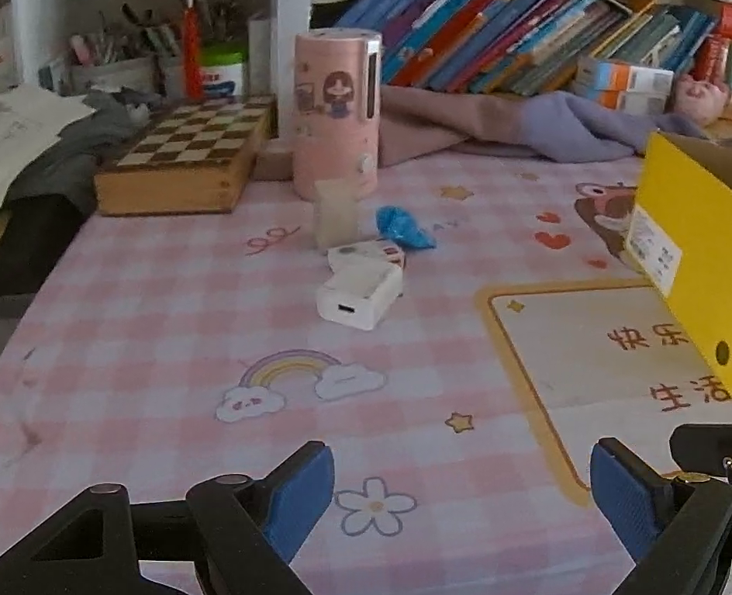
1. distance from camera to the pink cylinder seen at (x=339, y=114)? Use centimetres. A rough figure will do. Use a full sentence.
The pink cylinder seen at (x=339, y=114) appears at a camera distance of 52 cm.
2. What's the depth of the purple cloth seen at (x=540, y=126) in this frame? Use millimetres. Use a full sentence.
In this image, the depth of the purple cloth seen at (x=540, y=126) is roughly 676 mm.
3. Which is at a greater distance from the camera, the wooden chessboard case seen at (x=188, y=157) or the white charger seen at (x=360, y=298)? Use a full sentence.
As for the wooden chessboard case seen at (x=188, y=157) and the white charger seen at (x=360, y=298), the farther away is the wooden chessboard case.
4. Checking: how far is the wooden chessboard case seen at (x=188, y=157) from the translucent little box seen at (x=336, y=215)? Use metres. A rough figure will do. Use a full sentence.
The distance separating the wooden chessboard case seen at (x=188, y=157) and the translucent little box seen at (x=336, y=215) is roughly 0.19 m.
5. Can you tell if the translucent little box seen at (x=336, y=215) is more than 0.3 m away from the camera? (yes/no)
Yes.
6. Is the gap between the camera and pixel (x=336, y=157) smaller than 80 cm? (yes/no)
Yes.
